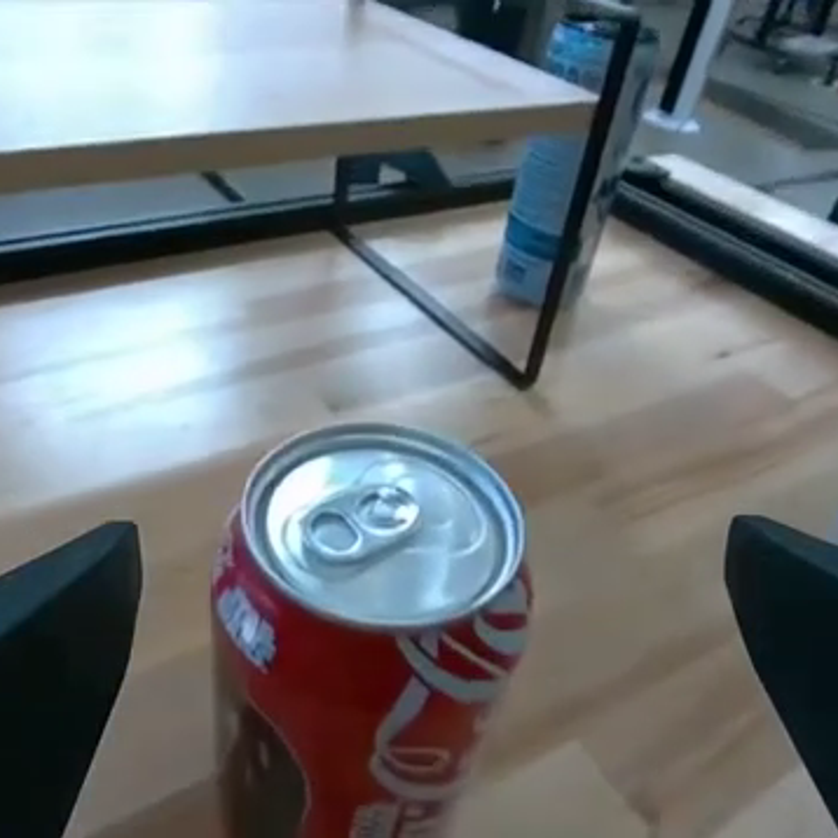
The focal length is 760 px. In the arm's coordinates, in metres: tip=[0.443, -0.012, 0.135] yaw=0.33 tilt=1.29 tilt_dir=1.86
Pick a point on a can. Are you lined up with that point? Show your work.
Can: pixel (371, 584)
Spot straight below the gripper: (395, 694)
Error right in the picture ~ -0.006 m
Error up in the picture ~ 0.015 m
Picture right, in the arm's axes = (cos(yaw), sin(yaw)) = (cos(0.33), sin(0.33)) = (0.946, 0.324)
Picture up, in the arm's axes = (-sin(yaw), cos(yaw)) = (-0.324, 0.946)
Move = error right * picture right + error up * picture up = -0.006 * (0.946, 0.324) + 0.015 * (-0.324, 0.946) = (-0.011, 0.012) m
Target = tip + move = (0.443, -0.012) + (-0.011, 0.012) = (0.432, 0.000) m
Distance to move = sqrt((-0.011)**2 + 0.012**2) = 0.016 m
Lined up (within 0.02 m)? 0.016 < 0.02, so yes
